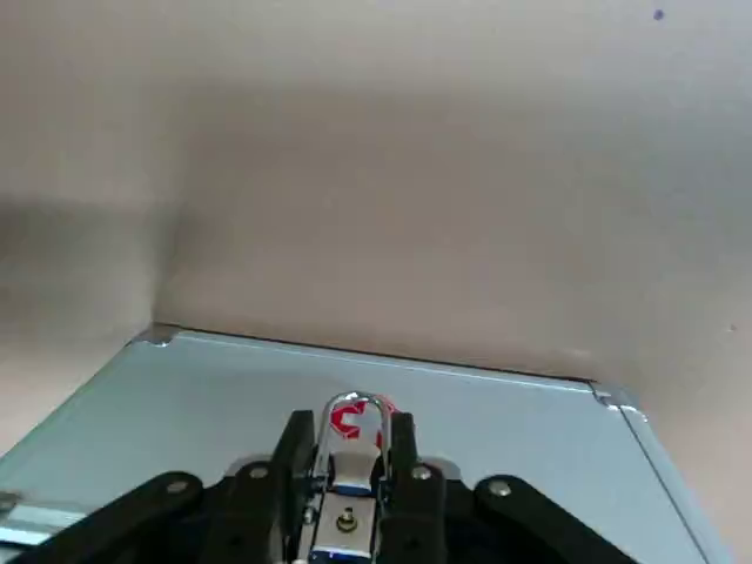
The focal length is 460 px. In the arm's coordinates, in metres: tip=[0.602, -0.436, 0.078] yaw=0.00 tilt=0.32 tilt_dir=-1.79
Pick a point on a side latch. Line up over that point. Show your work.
Side latch: at (350, 509)
Going straight down, the gripper lands at: (353, 436)
Error right in the picture ≈ 0.003 m
Error up in the picture ≈ -0.003 m
Picture right, in the arm's axes = (cos(yaw), sin(yaw)) = (cos(0.00), sin(0.00)) = (1.000, 0.000)
Picture up, in the arm's axes = (-sin(yaw), cos(yaw)) = (0.000, 1.000)
Move = error right × picture right + error up × picture up = 0.003 × (1.000, 0.000) + (-0.003) × (0.000, 1.000) = (0.003, -0.003) m
Target = tip + move = (0.602, -0.436) + (0.003, -0.003) = (0.605, -0.439) m
Distance to move = √(0.003² + (-0.003)²) = 0.004 m
Lined up already (within 0.02 m)? 0.004 < 0.02, so yes
